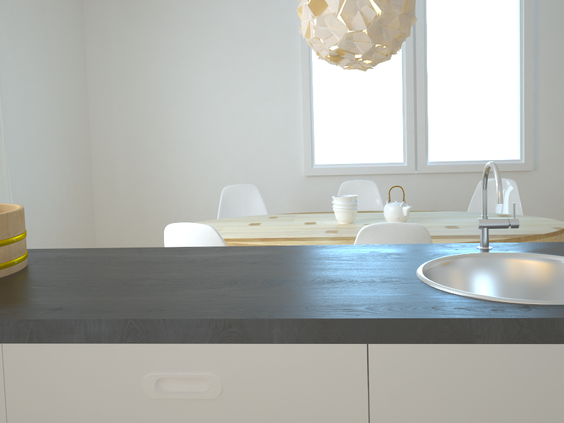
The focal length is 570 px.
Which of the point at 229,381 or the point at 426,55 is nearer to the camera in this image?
the point at 229,381

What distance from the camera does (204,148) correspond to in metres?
4.93

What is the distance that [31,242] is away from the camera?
4.09 metres

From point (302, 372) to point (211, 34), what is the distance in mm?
4302

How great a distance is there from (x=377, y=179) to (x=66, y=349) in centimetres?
406

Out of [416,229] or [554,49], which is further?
[554,49]

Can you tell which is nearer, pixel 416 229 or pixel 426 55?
pixel 416 229

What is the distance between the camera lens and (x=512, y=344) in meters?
0.88

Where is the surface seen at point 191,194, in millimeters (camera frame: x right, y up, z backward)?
(-792, 151, -4994)

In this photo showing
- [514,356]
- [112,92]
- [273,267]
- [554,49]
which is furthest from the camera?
[112,92]

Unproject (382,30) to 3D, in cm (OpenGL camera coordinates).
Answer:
(50, 90, -278)

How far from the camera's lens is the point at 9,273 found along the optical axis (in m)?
1.28

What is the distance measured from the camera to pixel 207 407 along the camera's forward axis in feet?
3.09

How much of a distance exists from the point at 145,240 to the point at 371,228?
3318 millimetres

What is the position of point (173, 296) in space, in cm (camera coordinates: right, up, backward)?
(-20, -15, -106)

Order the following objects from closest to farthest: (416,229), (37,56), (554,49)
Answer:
(416,229), (37,56), (554,49)

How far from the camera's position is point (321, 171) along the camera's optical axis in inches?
189

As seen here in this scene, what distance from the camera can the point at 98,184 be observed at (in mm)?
5068

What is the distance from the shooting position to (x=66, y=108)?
4.58 m

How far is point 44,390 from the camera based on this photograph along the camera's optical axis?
968mm

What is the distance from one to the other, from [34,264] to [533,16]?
444cm

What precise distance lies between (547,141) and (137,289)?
436cm

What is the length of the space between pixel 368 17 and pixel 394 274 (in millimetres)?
1915
